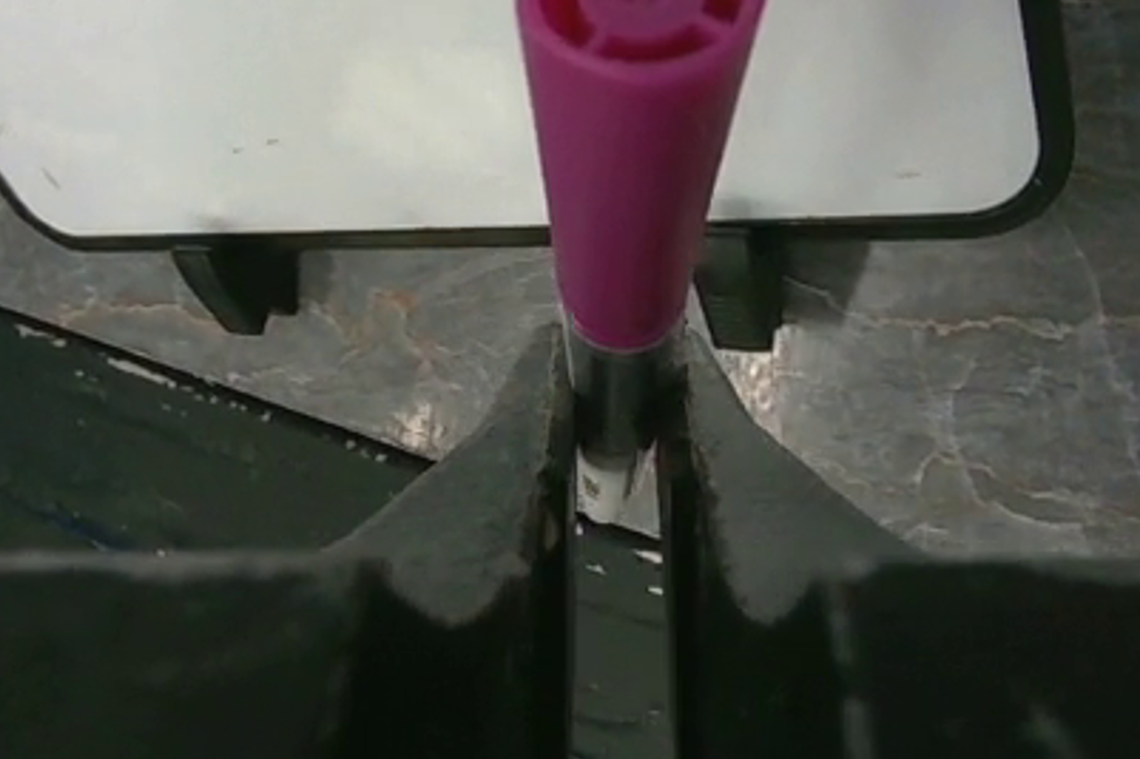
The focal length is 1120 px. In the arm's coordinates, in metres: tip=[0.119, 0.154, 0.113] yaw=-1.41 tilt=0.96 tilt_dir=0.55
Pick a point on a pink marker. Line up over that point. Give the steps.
Pink marker: pixel (638, 109)
Spot straight below the gripper: (858, 295)
Gap right in the image: about 0.044 m (measured in the arm's xy plane; from this camera angle, the point appears left of the landing spot)
Gap up in the image: about 0.026 m
Image right, in the arm's axes = (cos(yaw), sin(yaw)) = (cos(-1.41), sin(-1.41)) = (0.160, -0.987)
Image up, in the arm's axes = (-sin(yaw), cos(yaw)) = (0.987, 0.160)
Move = gap right * image right + gap up * image up = 0.044 * (0.160, -0.987) + 0.026 * (0.987, 0.160) = (0.033, -0.039) m
Target = tip + move = (0.119, 0.154) + (0.033, -0.039) = (0.152, 0.115) m
Distance to move = sqrt(0.033^2 + (-0.039)^2) = 0.051 m
Lined up already (within 0.02 m)? 0.051 >= 0.02, so no
